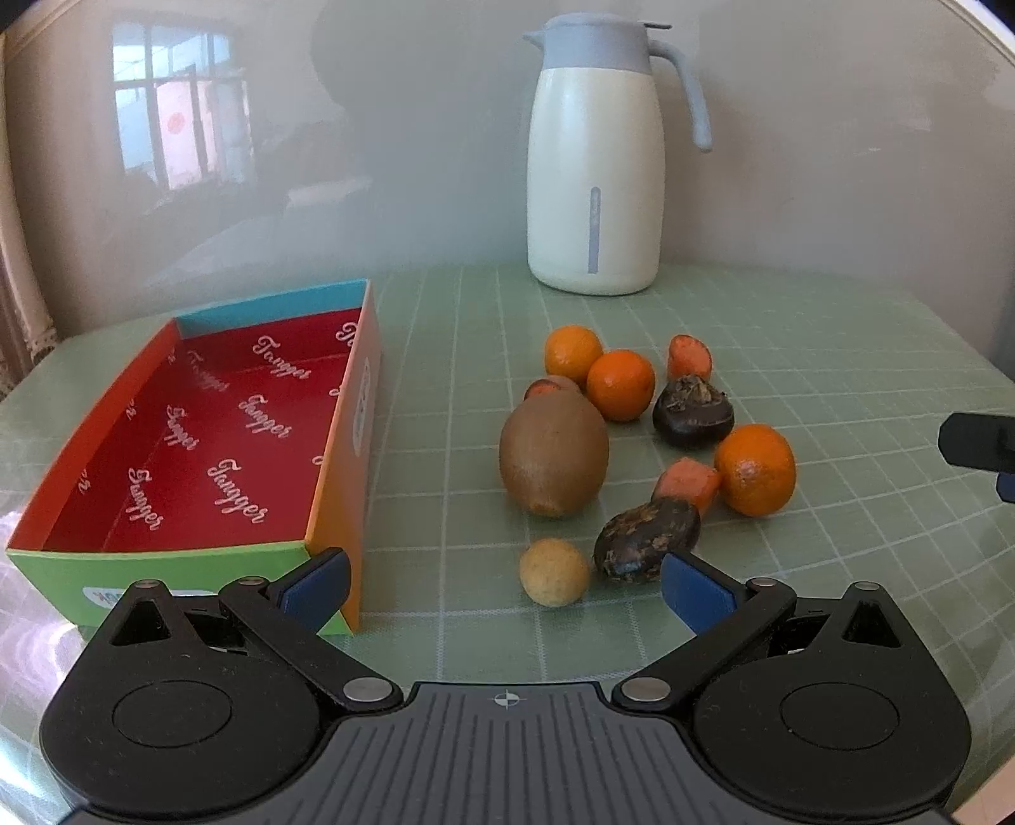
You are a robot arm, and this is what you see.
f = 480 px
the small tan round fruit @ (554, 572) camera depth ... 16.1 cm.
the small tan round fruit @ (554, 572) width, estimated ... 2.7 cm.
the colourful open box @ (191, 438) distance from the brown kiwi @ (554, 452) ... 23.2 cm.
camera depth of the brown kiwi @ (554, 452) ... 19.0 cm.
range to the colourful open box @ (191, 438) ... 25.7 cm.
